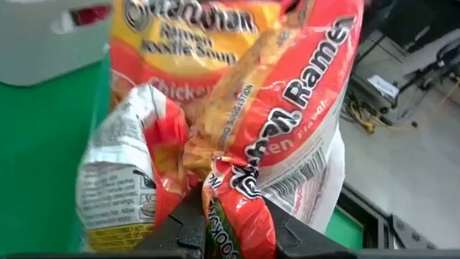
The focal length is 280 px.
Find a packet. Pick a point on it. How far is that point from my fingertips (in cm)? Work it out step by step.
Where the fingertips would meet: pixel (227, 197), depth ≈ 10.9 cm
Packet: pixel (130, 185), depth ≈ 10.1 cm
Forward = object depth − fingertip depth = 10.1 − 10.9 = -0.8 cm
Right of the fingertips ≈ -3.6 cm
Down from the fingertips ≈ -0.6 cm
Straight-line distance = √(forward² + right² + down²) = √((-0.8)² + (-3.6)² + (-0.6)²) = 3.7 cm
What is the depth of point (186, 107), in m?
0.176
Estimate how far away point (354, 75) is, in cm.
255.0
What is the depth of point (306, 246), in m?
0.060
